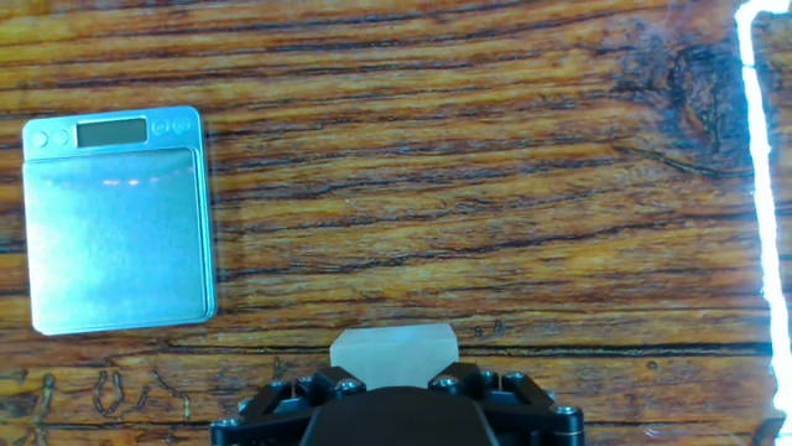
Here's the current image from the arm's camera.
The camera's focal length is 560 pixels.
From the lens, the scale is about 32.8 centimeters away.
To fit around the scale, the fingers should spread 10.6 centimeters.
